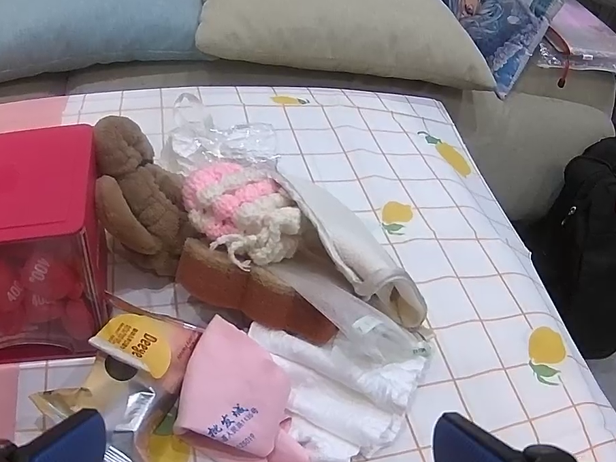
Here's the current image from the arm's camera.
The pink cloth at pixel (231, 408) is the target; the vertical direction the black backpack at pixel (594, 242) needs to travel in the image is down.
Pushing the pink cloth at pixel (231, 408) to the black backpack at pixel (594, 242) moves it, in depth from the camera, farther
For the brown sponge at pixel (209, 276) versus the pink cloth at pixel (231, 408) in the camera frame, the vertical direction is up.
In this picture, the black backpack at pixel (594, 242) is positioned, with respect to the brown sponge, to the right.
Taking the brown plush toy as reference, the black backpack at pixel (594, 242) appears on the right side in the photo.
